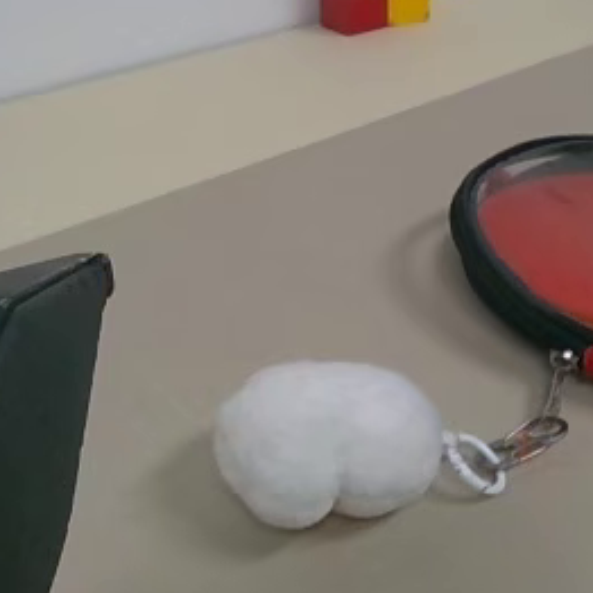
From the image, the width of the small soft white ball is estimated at 4 centimeters.
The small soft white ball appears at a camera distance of 25 centimeters.
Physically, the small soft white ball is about 6 centimeters in length.
